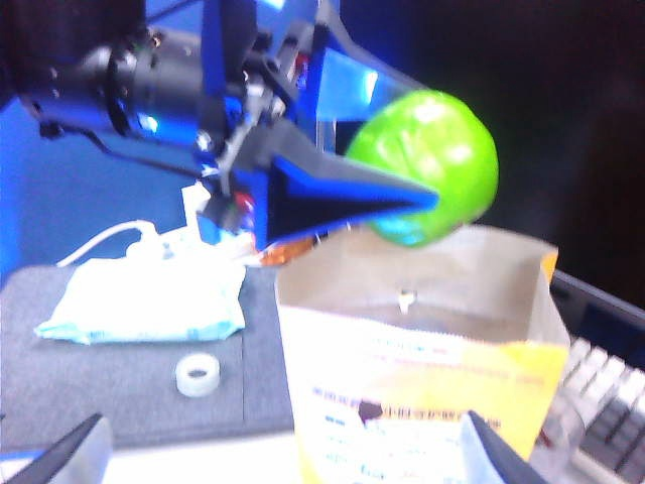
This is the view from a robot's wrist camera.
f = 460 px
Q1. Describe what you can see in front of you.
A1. A robot arm with a dark, pointed gripper reaches in from the upper left, holding a glossy, rounded green object over an open-topped container with printed text on its front. A pale plastic packet and a small white ring sit on a dark grey mat to the left. Part of a keyboard shows at the right, and the background is dark blue and black.

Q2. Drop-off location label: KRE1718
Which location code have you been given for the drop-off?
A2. The drop-off location code is KRE1718.

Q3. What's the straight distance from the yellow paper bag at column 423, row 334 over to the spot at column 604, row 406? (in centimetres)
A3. 36.4

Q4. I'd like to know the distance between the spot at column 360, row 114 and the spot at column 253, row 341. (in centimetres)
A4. 38.6

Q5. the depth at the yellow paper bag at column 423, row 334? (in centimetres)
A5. 23.6

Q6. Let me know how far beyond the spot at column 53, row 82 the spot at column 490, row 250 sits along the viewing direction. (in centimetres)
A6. 11.1

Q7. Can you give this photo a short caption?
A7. A robotic gripper holds a shiny green object above an open box on a cluttered desk.

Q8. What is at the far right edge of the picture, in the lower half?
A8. Part of a keyboard with light keys

